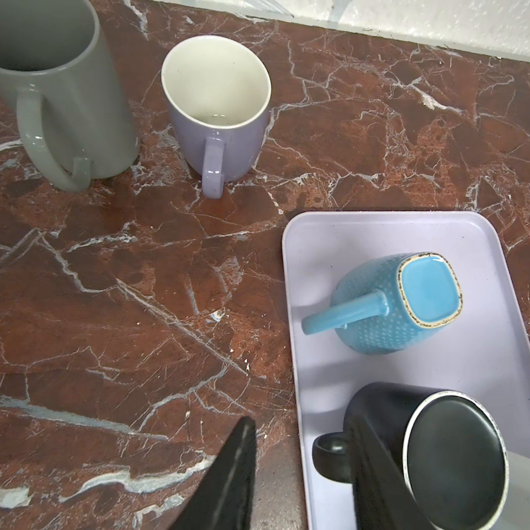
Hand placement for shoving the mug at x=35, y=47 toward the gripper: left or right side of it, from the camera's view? Left
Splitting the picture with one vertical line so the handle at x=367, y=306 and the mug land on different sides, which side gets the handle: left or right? Right
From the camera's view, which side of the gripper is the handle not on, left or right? Left
